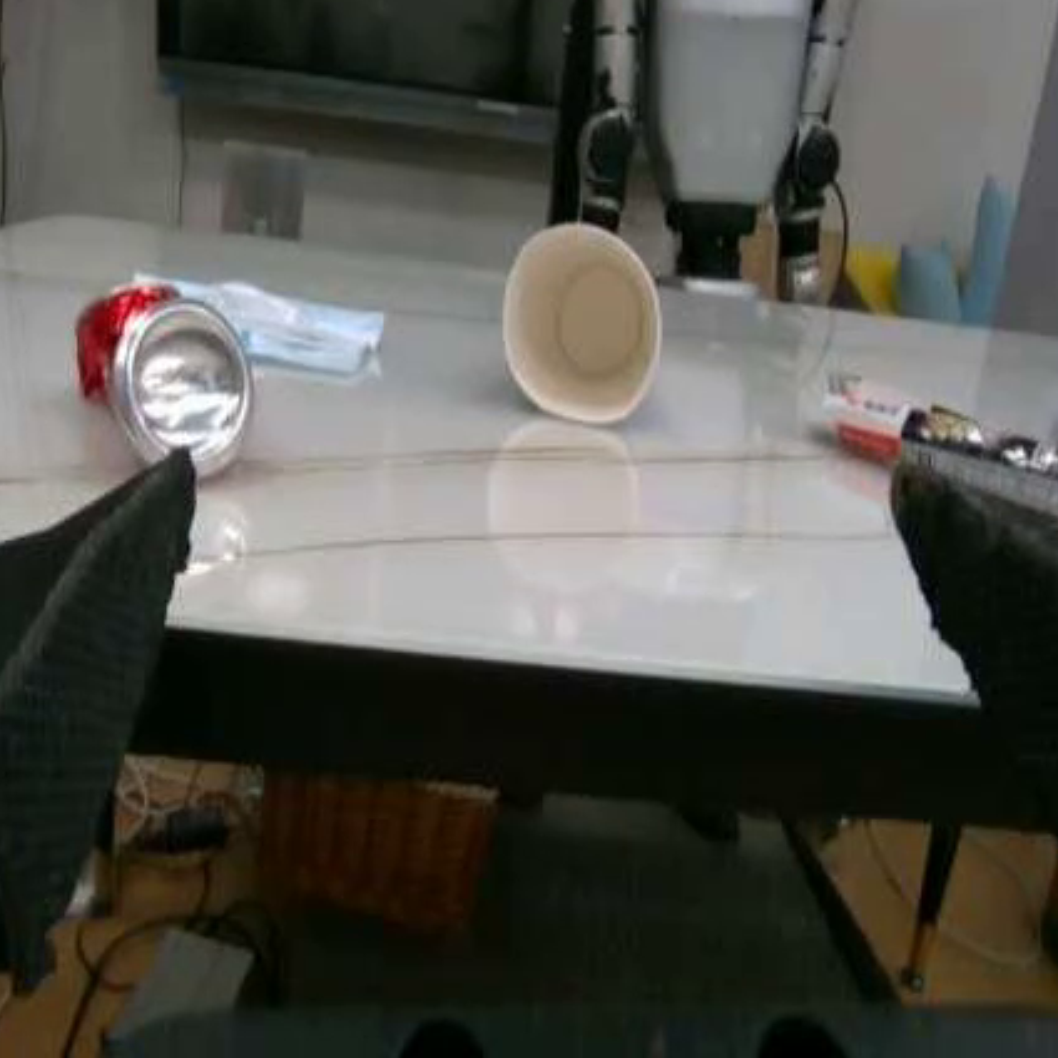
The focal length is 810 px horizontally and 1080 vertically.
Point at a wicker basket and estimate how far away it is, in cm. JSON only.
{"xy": [389, 847], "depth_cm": 104.4}
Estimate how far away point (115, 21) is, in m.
2.406
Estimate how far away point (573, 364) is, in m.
0.475
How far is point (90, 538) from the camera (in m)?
0.091
